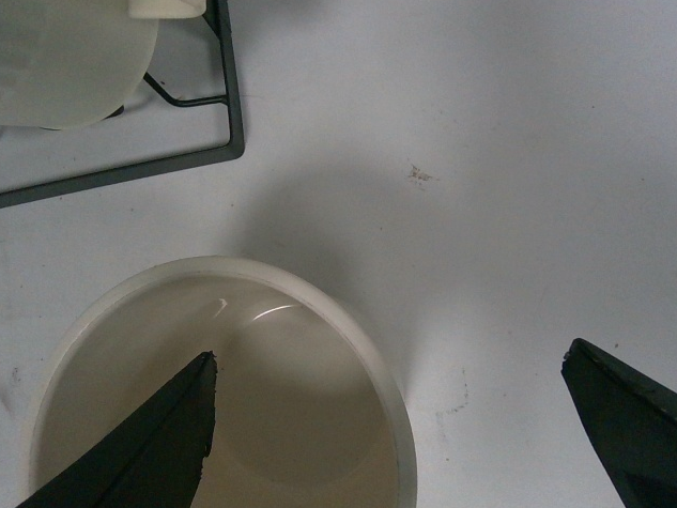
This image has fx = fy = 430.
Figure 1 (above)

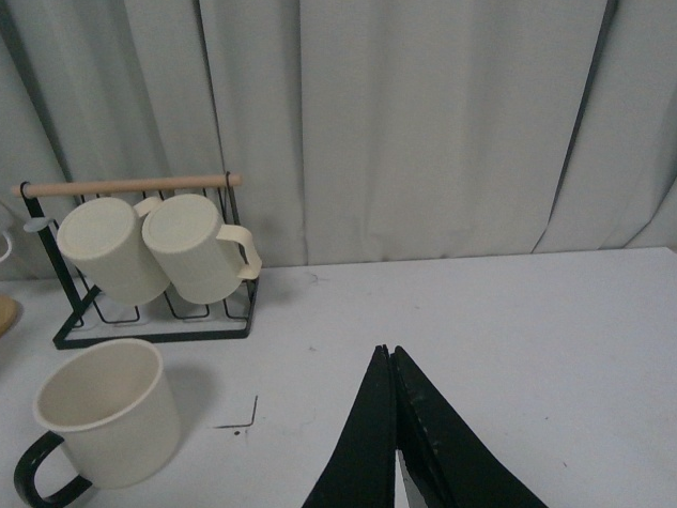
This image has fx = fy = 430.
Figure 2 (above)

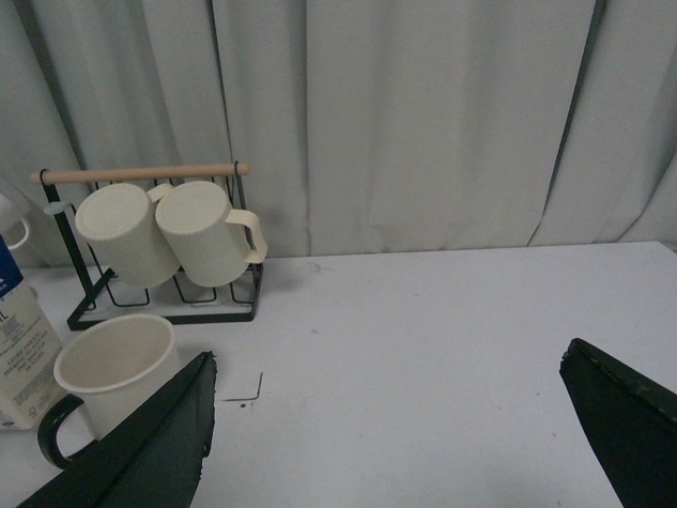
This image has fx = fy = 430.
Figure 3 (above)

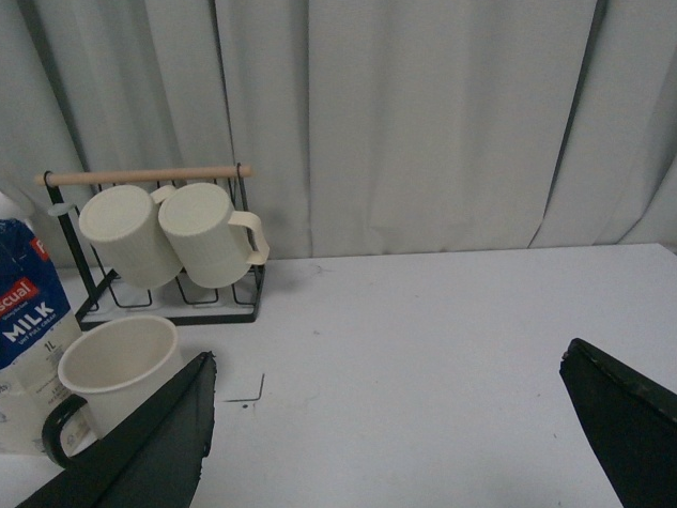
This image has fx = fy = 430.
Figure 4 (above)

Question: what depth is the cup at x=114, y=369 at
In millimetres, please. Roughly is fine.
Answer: 403

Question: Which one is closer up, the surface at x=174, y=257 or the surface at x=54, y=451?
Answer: surface at x=54, y=451

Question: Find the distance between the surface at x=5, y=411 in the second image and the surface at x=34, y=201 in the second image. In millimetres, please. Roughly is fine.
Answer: 218

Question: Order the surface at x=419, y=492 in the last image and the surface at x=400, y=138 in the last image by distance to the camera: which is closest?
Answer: surface at x=419, y=492 in the last image

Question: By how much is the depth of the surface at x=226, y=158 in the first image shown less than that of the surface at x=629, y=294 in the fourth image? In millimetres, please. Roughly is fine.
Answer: 364

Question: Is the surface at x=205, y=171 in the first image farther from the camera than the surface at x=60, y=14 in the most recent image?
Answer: no

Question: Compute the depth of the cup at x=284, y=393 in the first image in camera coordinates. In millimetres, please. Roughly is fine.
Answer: 179

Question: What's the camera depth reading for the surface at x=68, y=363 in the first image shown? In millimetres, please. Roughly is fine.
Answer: 107

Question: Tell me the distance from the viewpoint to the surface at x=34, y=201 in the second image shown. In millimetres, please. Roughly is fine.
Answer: 458

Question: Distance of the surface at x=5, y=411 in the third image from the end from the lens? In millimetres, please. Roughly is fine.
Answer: 416

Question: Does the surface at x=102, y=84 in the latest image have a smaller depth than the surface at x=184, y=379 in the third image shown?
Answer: no

